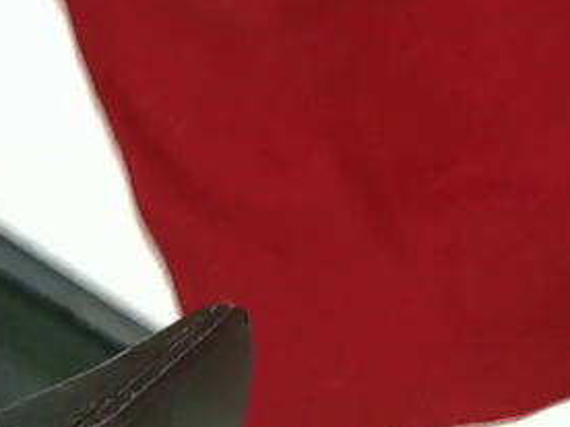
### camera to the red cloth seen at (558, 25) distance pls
about 10.4 inches

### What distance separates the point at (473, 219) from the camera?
about 11.6 inches

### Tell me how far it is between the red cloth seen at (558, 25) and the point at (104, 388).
about 8.5 inches

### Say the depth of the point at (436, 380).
about 12.6 inches

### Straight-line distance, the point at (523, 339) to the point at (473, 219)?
about 1.9 inches

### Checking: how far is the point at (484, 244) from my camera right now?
about 11.6 inches

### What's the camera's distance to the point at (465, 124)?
about 11.4 inches

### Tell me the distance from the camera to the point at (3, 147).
about 16.0 inches

